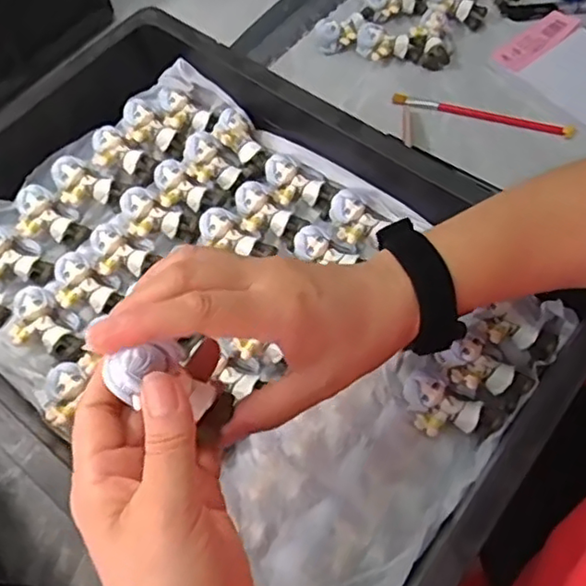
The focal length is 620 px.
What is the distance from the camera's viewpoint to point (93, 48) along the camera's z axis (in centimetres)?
50.9

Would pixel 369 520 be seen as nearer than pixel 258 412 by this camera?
No

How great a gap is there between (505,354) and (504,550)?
25.3 cm

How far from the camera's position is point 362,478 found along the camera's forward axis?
39.1 cm

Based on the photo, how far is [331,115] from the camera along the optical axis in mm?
454

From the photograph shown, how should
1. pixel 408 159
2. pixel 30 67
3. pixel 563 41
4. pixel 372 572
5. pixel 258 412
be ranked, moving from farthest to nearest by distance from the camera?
pixel 30 67, pixel 563 41, pixel 408 159, pixel 372 572, pixel 258 412

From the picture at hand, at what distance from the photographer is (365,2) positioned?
23.48 inches

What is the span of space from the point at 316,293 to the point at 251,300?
0.100 ft

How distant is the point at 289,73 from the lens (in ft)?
1.95

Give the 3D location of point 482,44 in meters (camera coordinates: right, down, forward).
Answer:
(0.178, -0.234, 0.560)

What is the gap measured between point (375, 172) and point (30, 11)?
36.4 cm

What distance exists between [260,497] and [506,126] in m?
0.37

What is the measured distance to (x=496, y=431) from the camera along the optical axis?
1.248 feet

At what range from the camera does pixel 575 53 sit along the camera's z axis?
0.52 metres

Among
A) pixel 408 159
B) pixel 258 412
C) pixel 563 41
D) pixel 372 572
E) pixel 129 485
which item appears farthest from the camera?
pixel 563 41

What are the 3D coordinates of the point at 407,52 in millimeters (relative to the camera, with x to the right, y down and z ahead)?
(109, -230, 572)

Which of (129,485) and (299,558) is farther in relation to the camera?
(299,558)

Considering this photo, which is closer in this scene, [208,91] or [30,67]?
[208,91]

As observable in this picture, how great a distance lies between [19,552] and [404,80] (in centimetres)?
48.4

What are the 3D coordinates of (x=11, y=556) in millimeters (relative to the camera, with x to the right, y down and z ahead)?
(-182, 171, 427)

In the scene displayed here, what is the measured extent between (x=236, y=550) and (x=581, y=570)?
0.17 m

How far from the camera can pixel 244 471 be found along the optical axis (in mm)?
405

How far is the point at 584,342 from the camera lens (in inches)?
13.84
